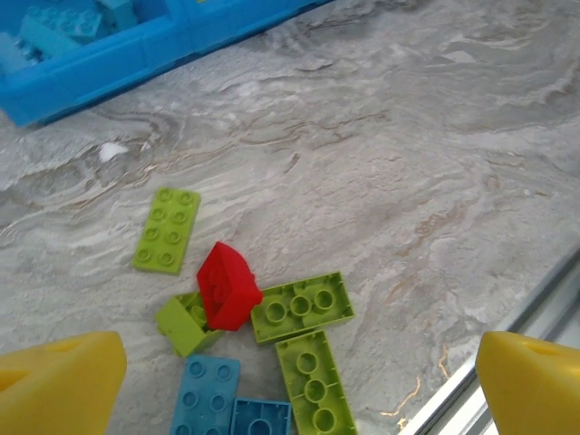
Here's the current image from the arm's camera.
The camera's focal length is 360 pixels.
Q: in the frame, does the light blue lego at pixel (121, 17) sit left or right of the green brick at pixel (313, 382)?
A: Left
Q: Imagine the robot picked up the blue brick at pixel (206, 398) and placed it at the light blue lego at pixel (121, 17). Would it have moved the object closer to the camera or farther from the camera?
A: Farther
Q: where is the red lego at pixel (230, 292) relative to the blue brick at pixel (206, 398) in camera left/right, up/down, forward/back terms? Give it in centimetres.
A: 1.3 cm right, 5.9 cm up, 0.3 cm forward
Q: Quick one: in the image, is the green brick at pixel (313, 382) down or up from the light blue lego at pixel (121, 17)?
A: Down
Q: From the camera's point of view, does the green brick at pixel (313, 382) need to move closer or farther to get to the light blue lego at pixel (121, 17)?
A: Farther
